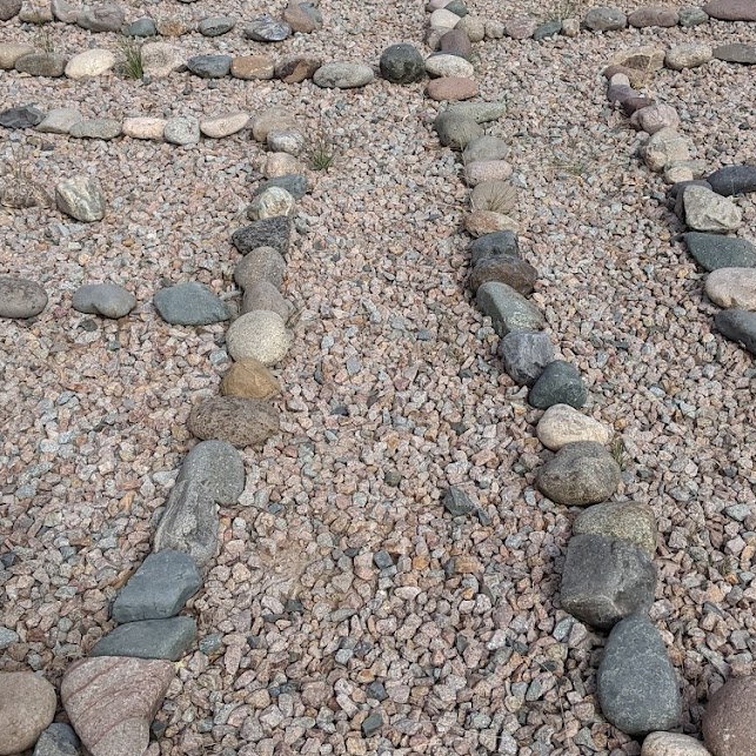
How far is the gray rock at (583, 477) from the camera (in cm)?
349.8
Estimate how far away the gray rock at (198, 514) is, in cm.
347.1
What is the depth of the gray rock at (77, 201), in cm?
509.4
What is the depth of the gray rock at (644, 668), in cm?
285.4
